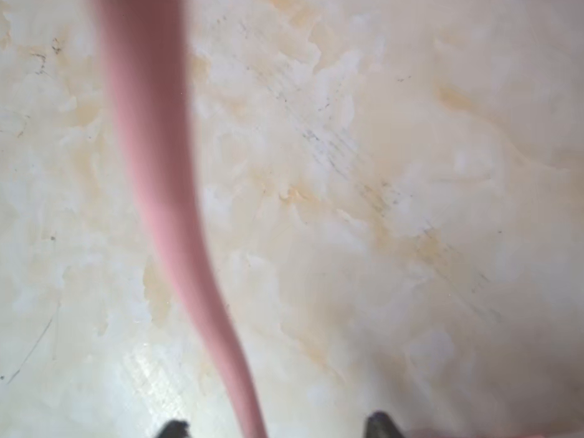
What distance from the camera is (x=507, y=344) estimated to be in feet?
0.491

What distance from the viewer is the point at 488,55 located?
0.562ft

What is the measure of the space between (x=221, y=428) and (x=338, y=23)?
169 mm

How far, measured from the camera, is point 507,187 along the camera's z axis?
160 millimetres

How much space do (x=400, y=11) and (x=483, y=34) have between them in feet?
0.118

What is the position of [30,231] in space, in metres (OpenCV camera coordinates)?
(-0.131, 0.005, 0.204)

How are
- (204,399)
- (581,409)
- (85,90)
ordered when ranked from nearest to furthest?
(581,409)
(204,399)
(85,90)

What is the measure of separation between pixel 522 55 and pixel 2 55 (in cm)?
27.1

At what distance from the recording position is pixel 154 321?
0.591 feet

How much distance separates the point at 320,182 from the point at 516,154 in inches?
2.96

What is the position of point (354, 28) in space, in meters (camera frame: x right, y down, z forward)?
(0.027, -0.081, 0.187)

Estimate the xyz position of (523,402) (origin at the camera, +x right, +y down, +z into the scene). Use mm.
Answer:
(76, 56, 145)

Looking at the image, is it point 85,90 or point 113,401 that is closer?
point 113,401

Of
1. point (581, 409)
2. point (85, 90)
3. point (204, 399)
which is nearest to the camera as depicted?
point (581, 409)

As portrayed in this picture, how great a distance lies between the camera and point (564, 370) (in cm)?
14.5

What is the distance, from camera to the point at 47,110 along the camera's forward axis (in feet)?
0.715

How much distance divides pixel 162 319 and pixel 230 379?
3.8 centimetres

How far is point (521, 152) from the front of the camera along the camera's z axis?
0.161m

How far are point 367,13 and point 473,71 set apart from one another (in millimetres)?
53

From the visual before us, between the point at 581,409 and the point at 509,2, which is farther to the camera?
the point at 509,2

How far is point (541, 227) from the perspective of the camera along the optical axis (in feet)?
0.507

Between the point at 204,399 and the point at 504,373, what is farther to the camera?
the point at 204,399

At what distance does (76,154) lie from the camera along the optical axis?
0.208m
